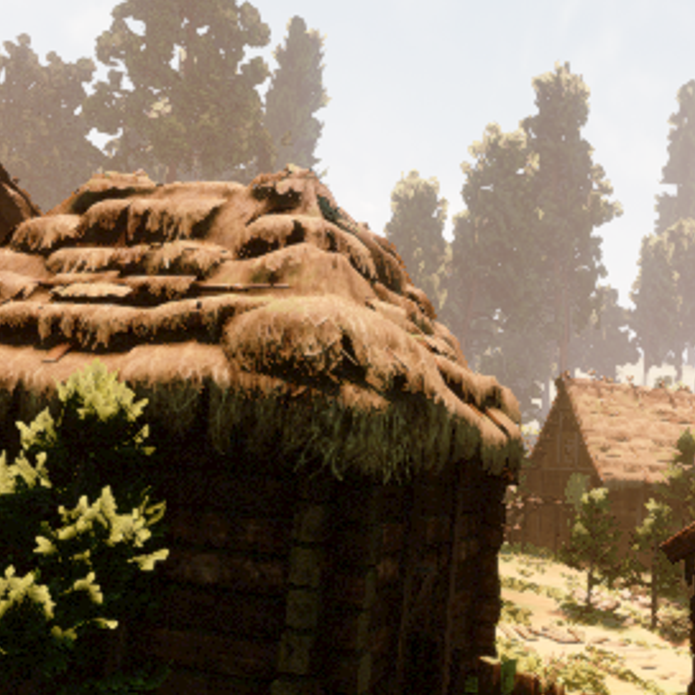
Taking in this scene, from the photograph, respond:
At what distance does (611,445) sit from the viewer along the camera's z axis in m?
33.3

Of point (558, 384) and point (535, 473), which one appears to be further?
point (535, 473)

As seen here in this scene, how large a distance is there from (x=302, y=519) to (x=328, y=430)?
0.83m

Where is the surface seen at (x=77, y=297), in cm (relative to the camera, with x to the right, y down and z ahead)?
(-291, -53, 948)

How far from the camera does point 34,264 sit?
32.7ft

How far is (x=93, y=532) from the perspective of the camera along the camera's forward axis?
21.5ft

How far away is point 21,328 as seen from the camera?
875 centimetres

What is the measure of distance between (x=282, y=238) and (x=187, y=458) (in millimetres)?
2568

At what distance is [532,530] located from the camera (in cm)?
3860

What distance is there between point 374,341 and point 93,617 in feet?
10.6

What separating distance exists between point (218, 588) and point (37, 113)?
83728 mm

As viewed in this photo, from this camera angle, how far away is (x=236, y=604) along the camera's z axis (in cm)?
766

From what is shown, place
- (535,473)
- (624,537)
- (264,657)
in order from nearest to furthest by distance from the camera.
(264,657) → (624,537) → (535,473)

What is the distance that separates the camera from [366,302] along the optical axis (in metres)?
8.74

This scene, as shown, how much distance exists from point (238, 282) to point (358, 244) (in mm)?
1594

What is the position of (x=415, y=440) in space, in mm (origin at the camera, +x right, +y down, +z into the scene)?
(663, 882, 7567)

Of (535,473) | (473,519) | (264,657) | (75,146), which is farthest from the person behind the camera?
(75,146)

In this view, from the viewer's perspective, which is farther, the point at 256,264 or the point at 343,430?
the point at 256,264

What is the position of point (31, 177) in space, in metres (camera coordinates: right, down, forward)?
(-29.35, -15.96, 82.39)

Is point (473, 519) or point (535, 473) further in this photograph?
point (535, 473)

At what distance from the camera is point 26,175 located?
258ft

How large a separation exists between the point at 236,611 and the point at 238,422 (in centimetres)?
182

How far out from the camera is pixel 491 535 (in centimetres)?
1241
